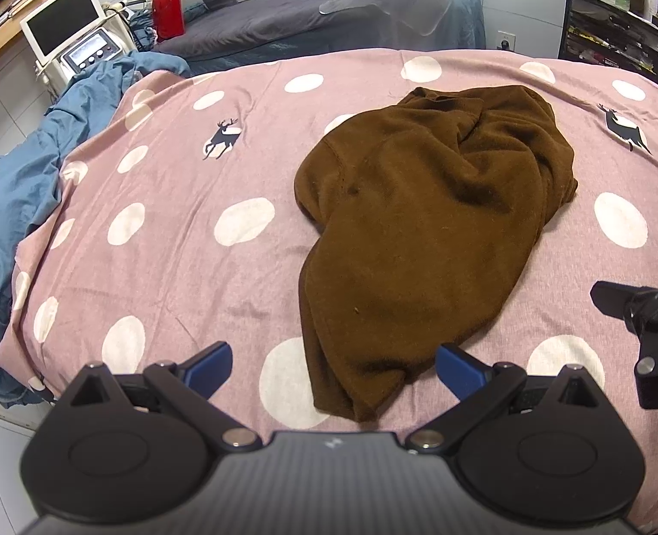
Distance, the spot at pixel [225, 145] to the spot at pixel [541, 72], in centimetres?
About 49.8 cm apart.

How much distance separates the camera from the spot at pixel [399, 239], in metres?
Around 0.233 m.

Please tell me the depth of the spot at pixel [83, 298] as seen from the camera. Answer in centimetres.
Somewhere near 30.8 cm.

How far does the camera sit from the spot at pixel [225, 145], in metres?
Its depth is about 0.412 m.

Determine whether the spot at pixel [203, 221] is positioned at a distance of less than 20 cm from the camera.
no

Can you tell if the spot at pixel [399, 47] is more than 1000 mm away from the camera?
no

